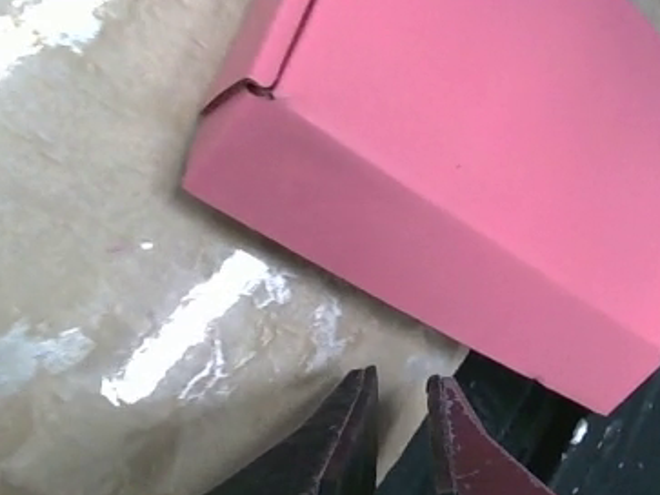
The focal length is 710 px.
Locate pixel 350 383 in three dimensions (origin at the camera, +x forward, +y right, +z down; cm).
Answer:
(13.7, 0.4, 2.6)

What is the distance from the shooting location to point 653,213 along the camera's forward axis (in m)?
0.172

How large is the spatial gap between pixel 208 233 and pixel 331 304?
0.099 ft

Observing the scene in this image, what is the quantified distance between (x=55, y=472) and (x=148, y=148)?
5.9cm

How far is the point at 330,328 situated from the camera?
0.153 meters

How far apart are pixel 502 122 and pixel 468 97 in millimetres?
10

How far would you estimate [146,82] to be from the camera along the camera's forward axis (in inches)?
5.50

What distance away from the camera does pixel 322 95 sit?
0.420ft

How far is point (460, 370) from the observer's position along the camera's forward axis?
0.170m

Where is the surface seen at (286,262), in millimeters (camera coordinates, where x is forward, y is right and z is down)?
(150, -9, 3)

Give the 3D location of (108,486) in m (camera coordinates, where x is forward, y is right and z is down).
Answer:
(0.129, -0.038, 0.042)

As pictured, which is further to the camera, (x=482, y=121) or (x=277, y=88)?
(x=482, y=121)

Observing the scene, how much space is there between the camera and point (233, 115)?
126mm

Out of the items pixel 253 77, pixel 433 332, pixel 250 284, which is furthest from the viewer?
pixel 433 332

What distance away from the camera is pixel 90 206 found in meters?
0.133

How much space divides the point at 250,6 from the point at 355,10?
0.086 feet

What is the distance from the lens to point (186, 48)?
0.144 meters

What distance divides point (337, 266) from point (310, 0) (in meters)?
0.050

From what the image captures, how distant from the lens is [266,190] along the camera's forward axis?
134 mm

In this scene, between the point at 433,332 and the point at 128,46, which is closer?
the point at 128,46

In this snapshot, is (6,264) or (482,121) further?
(482,121)

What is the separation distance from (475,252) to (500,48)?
1.78 inches

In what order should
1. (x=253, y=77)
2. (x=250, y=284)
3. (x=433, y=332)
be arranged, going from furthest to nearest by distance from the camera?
(x=433, y=332)
(x=250, y=284)
(x=253, y=77)
